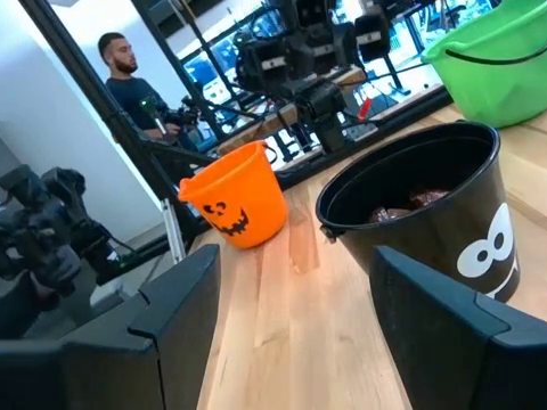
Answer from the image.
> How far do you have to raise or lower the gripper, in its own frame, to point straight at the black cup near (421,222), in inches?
1.5 down
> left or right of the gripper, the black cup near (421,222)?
right
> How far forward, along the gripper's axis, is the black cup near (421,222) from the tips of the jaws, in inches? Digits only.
4.6
